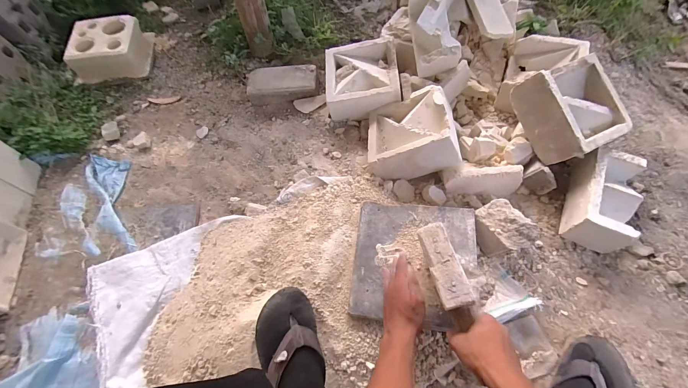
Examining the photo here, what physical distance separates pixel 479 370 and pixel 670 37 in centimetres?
167.8

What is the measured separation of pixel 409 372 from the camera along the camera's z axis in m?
0.41

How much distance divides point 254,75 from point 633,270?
3.514 ft

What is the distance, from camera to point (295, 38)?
1.06 m

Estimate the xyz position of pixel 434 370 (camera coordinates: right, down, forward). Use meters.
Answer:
(0.167, 0.325, 0.568)

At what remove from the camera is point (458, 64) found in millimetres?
821

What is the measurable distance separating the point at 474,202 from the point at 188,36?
1.21 metres

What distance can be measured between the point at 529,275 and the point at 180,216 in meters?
0.84

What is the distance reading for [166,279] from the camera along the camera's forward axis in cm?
69.9

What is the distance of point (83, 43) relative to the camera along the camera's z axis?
41.98 inches

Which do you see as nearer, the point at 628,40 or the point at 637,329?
the point at 637,329

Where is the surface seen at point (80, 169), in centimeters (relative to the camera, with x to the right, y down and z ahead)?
(-75.4, -7.1, 88.1)

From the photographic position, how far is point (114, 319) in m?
0.66

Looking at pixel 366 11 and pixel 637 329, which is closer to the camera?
pixel 637 329

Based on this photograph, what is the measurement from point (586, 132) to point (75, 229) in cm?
124.6

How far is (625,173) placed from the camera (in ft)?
2.27

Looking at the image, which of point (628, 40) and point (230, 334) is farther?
point (628, 40)

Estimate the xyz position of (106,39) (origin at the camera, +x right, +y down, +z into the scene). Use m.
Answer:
(-0.821, -0.532, 1.063)

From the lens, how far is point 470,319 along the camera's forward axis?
0.50 metres

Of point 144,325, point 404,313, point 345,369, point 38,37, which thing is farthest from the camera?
point 38,37

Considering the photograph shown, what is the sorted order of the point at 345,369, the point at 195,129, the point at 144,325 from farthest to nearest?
the point at 195,129, the point at 144,325, the point at 345,369

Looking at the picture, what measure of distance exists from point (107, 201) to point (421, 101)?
2.868ft

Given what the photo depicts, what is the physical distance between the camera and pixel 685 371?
0.56 m
